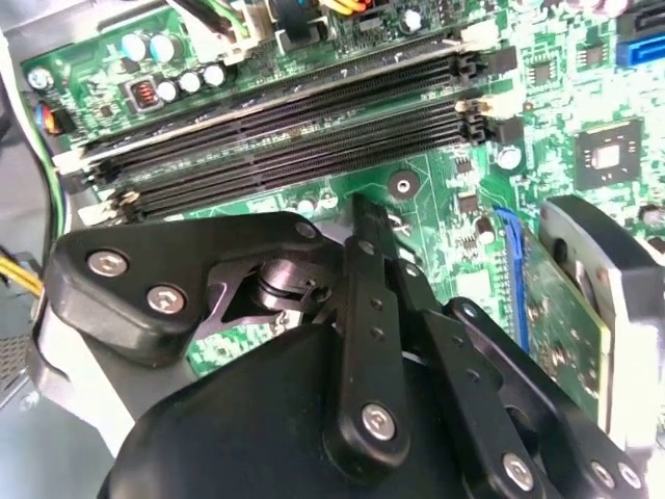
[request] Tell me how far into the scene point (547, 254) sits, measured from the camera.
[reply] 12.7 cm.
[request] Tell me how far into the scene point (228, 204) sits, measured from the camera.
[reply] 17.3 cm.
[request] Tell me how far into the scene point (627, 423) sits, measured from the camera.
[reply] 11.0 cm.
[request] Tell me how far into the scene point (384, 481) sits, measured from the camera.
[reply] 6.2 cm.
